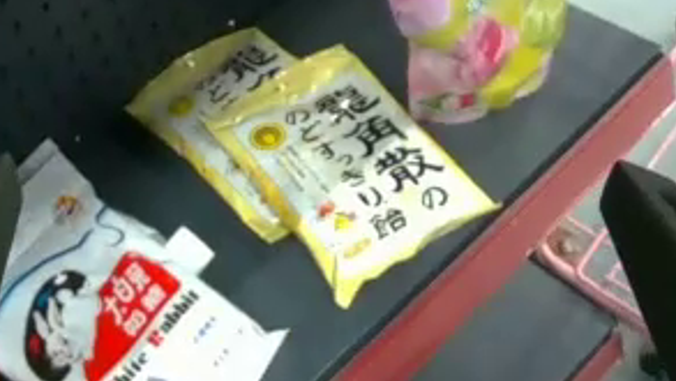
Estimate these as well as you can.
Of the pair the spot at pixel column 561, row 5 and the spot at pixel column 506, row 349, the one farther out is the spot at pixel column 506, row 349.
Seen from the camera, the spot at pixel column 384, row 125 lies at a depth of fifty-seven centimetres.
The straight-line distance between the spot at pixel column 439, row 315 and the spot at pixel column 111, row 273 is twenty-two centimetres.
The spot at pixel column 506, row 349 and the spot at pixel column 181, row 248 sit about fifty-three centimetres from each other.
